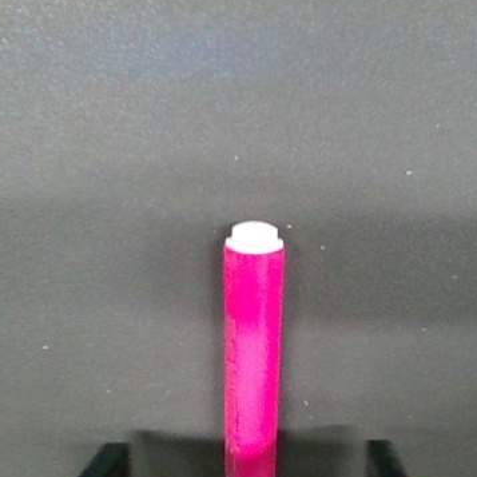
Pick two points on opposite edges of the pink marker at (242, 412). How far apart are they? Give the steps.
True size ≈ 1.6 cm
Edges: (223, 412), (278, 412)
Size in pixels = 278 − 223 = 55 px
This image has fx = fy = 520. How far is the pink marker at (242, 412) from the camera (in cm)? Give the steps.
Depth = focal length × true size ÷ size in pixels = 520 × 1.6 ÷ 55 = 15.1 cm
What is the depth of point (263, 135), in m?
0.135
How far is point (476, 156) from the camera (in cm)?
13.8
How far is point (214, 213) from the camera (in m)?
0.141
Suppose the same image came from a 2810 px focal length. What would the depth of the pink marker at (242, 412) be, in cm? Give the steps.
Depth = focal length × true size ÷ size in pixels = 2810 × 1.6 ÷ 55 = 81.7 cm
